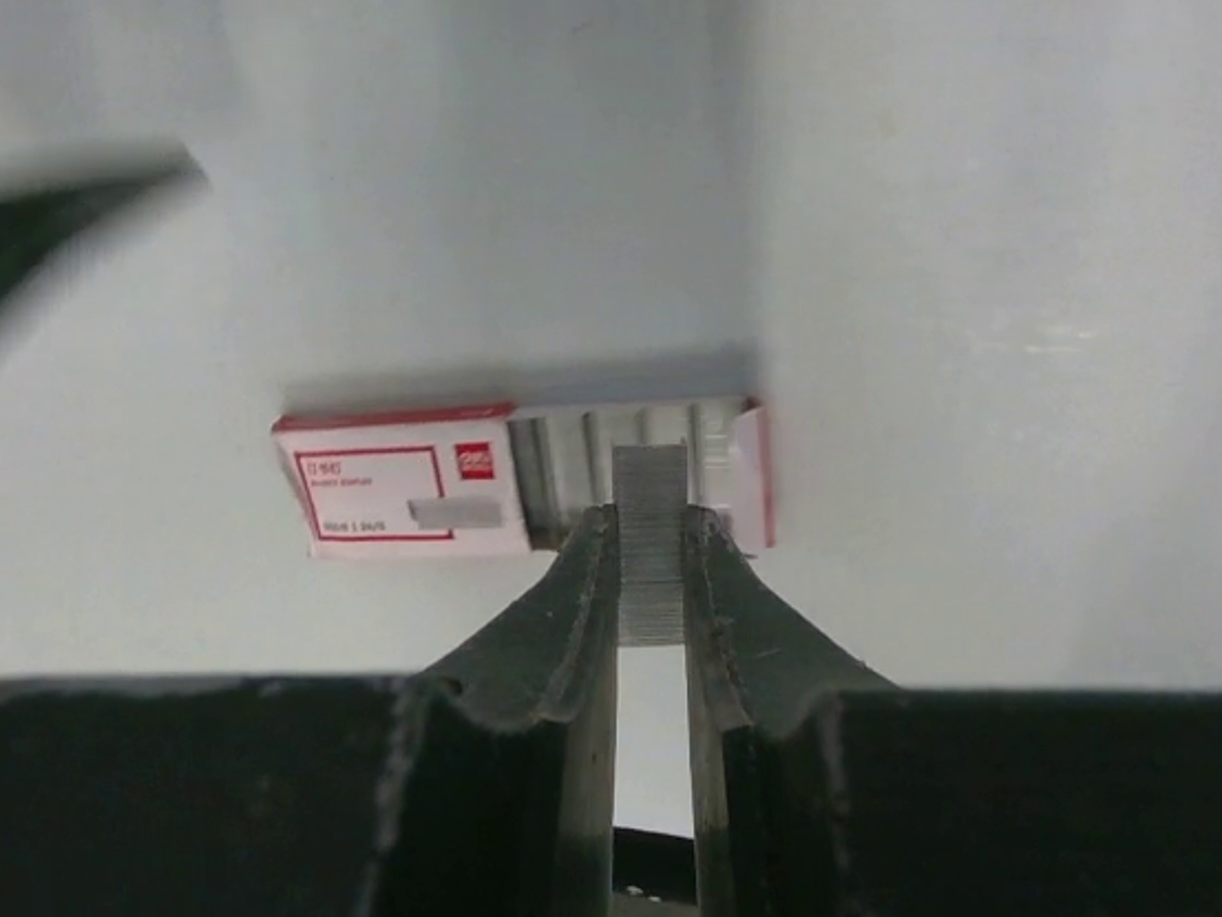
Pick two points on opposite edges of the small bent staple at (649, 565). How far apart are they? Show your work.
Real span ~ 3.5 cm
Opposite edges: (649, 447), (649, 644)
Span in pixels = 644 - 447 = 197 px
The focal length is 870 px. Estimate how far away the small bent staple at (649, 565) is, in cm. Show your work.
Depth = focal length * real span / span in pixels = 870 * 3.5 / 197 = 15.5 cm
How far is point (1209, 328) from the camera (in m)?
0.184
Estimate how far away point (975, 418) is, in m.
0.201
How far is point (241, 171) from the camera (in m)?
0.214
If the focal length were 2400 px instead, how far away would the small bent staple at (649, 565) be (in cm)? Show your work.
Depth = focal length * real span / span in pixels = 2400 * 3.5 / 197 = 42.6 cm
